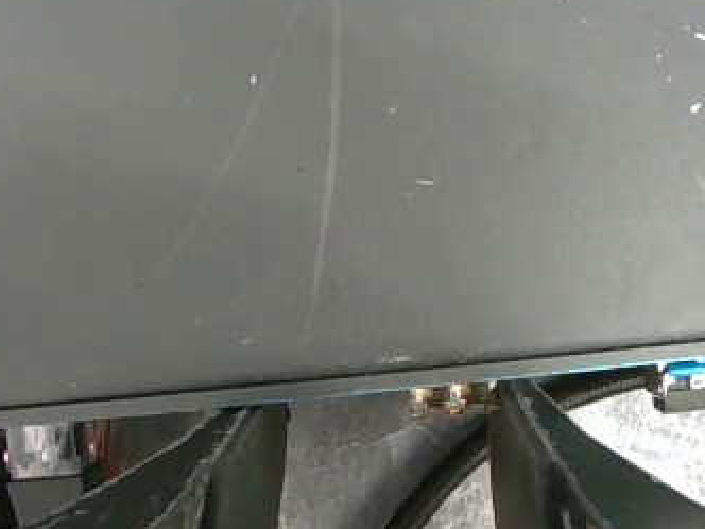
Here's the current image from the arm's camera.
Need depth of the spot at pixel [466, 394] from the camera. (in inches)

5.1 inches, roughly.

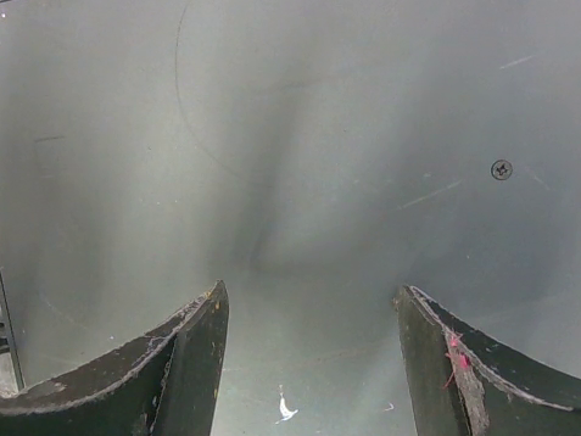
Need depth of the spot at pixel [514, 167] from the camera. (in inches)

5.5 inches, roughly.

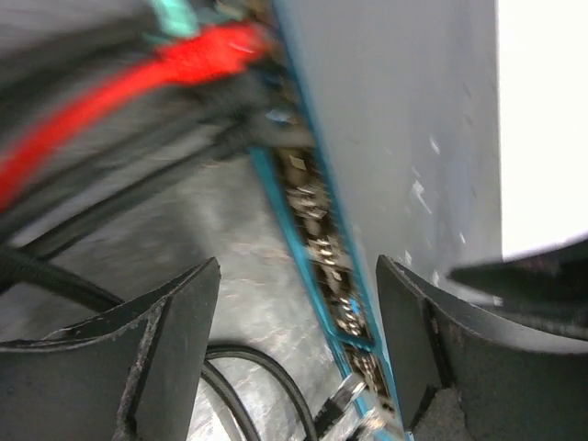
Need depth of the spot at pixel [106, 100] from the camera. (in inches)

3.9 inches, roughly.

